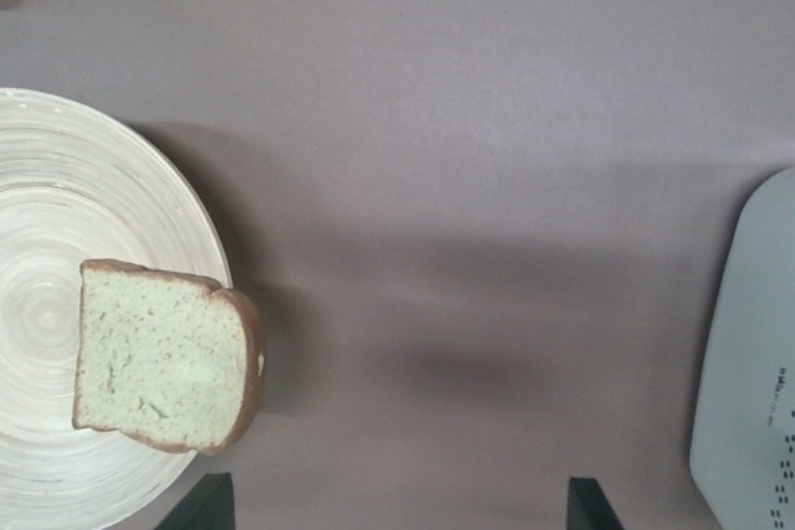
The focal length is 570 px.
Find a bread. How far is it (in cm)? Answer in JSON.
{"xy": [160, 358], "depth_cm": 41.0}
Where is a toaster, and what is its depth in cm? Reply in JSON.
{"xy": [792, 372], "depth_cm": 27.4}
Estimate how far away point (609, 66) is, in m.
0.380
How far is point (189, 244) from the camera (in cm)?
41.5
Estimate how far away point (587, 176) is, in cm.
39.5
